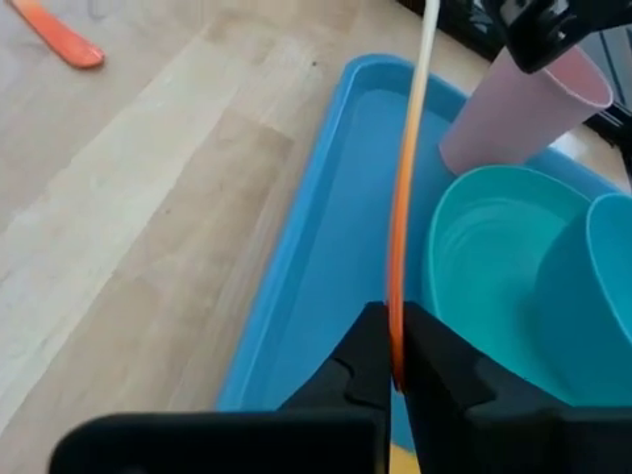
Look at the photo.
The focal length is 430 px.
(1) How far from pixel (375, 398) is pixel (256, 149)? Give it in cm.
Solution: Roughly 23.2cm
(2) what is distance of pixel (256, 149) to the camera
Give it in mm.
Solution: Roughly 274mm
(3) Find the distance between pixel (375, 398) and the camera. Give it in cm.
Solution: Roughly 6.1cm
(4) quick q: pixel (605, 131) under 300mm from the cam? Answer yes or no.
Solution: No
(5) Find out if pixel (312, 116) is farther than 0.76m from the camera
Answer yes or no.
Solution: No
